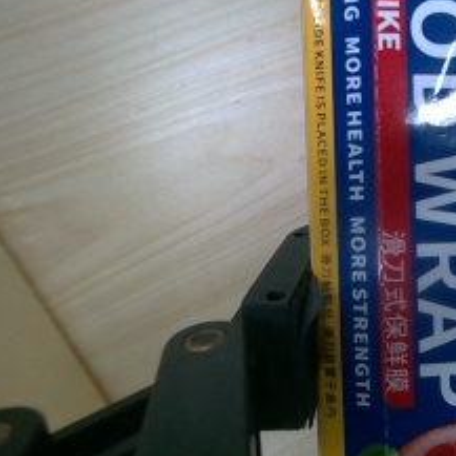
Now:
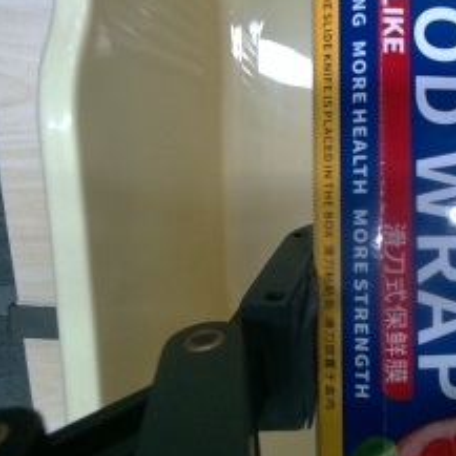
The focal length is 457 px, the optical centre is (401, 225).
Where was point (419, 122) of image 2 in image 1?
moved
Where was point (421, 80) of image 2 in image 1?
moved
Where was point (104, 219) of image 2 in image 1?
out of view
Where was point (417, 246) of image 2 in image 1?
moved
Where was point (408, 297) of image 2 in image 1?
moved
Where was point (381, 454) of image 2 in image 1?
moved
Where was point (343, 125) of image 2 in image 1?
moved
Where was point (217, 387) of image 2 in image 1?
on the gripper
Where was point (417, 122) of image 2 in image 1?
moved
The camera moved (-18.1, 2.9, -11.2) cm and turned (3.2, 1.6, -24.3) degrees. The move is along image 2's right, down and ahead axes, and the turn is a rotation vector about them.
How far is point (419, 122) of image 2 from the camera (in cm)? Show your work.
Match in image 1: it moved, so can't triangulate
Depth ≈ 8.1 cm
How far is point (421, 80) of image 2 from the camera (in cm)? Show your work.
Match in image 1: it moved, so can't triangulate
Depth ≈ 8.2 cm
